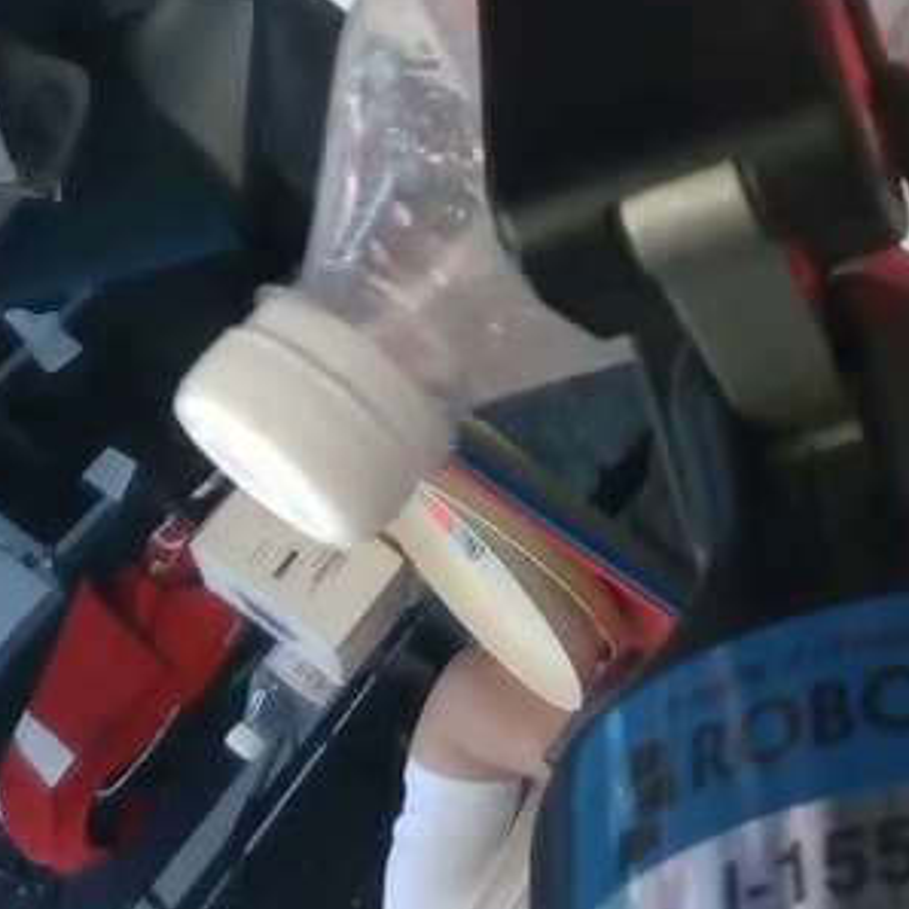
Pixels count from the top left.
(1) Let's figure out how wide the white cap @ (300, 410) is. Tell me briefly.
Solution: About 1.2 inches, judging by the image.
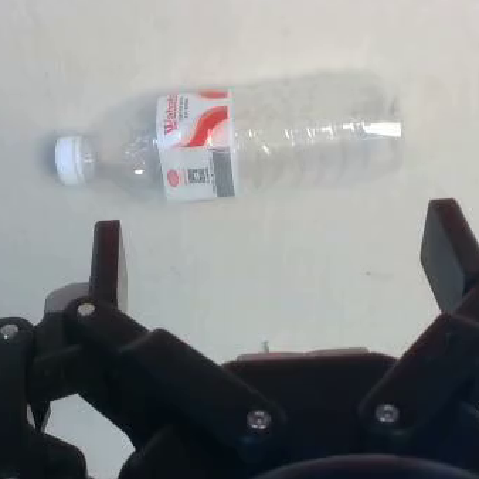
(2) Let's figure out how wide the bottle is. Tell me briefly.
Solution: About 2.6 inches, judging by the image.
